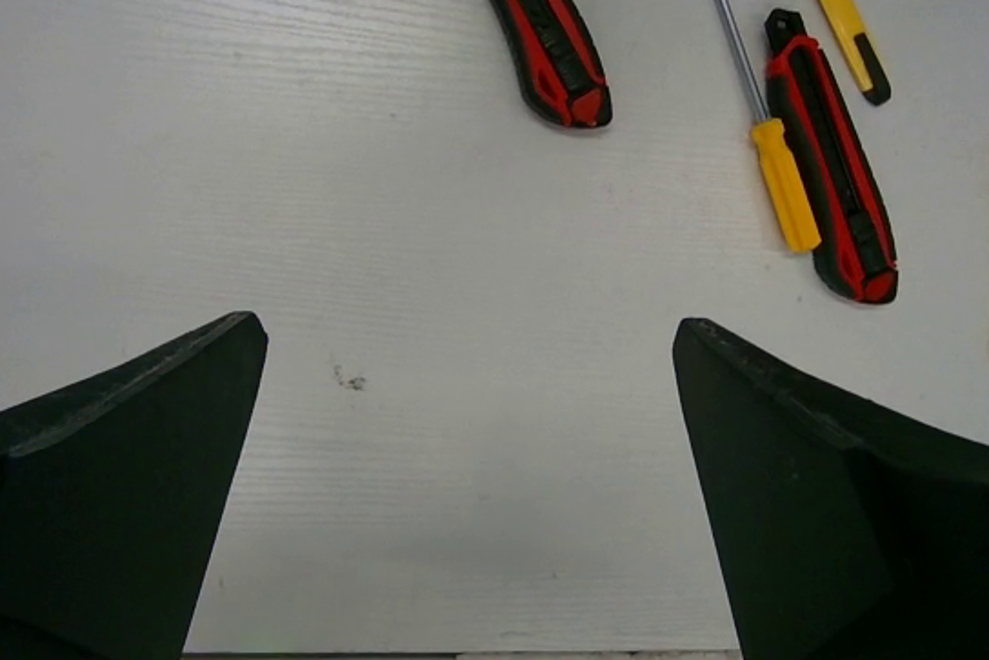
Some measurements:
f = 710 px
Is the fingertip distance to the screwdriver at <786, 188> shorter than 40 centimeters?
yes
Give the horizontal offset in the image from the fingertips to the red-and-black utility knife at <560, 70>. Give it in centimeters. Number only. Positive means right.
3.5
What is the remaining forward travel for the fingers to reach the red-and-black utility knife at <560, 70> (centimeters)? Number only.
19.3
